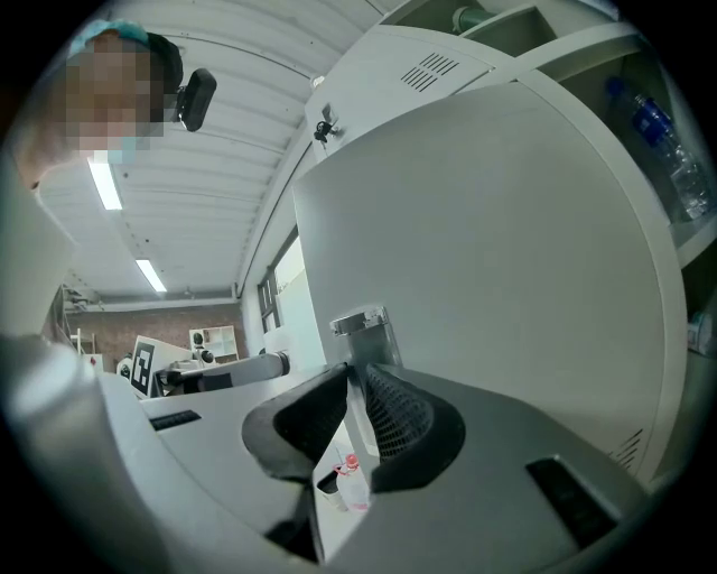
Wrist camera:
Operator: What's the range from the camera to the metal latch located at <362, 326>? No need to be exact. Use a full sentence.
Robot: The distance from the camera to the metal latch located at <362, 326> is 0.1 metres.
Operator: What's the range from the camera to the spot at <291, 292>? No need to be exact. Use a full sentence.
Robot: Seen from the camera, the spot at <291, 292> lies at a depth of 2.2 metres.
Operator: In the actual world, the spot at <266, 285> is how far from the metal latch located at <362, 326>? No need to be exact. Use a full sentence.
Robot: The vector from the spot at <266, 285> to the metal latch located at <362, 326> has a length of 3.6 metres.
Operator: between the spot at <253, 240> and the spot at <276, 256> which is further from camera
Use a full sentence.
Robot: Between the spot at <253, 240> and the spot at <276, 256>, the greater distance from the camera belongs to the spot at <276, 256>.
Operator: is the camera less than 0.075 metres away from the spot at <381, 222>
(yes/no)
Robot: no
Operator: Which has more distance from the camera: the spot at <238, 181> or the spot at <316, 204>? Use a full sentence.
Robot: Of the spot at <316, 204> and the spot at <238, 181>, the more remote from the camera is the spot at <238, 181>.
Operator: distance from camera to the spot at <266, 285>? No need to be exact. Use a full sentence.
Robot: The estimated depth of the spot at <266, 285> from the camera is 3.2 metres.
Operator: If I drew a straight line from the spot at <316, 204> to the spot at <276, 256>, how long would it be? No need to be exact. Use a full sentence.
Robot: From the spot at <316, 204> to the spot at <276, 256> it is 2.8 metres.
